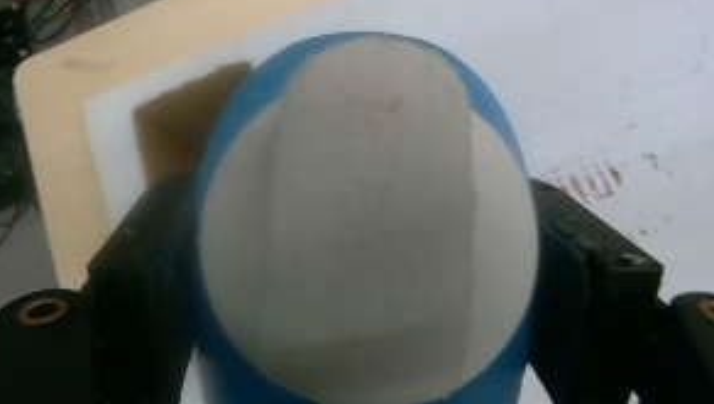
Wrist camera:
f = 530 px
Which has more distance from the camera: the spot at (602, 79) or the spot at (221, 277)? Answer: The farther one is the spot at (602, 79).
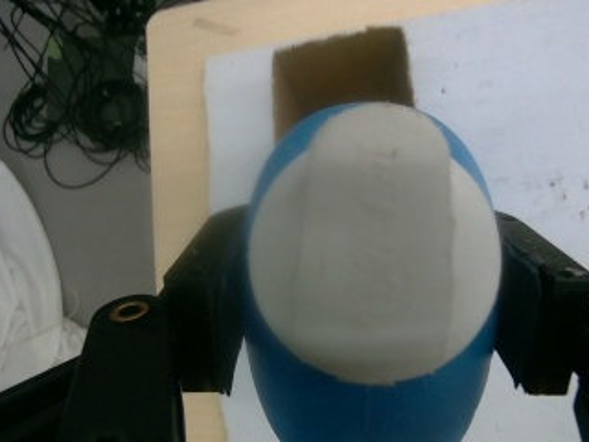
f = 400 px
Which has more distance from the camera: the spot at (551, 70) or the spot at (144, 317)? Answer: The farther one is the spot at (551, 70).
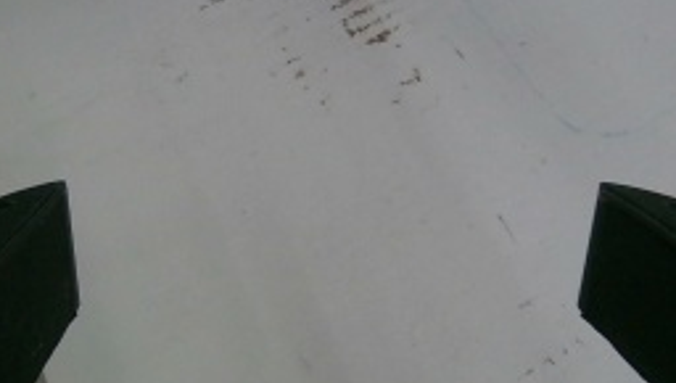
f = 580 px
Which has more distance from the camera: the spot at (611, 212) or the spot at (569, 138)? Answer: The farther one is the spot at (569, 138).
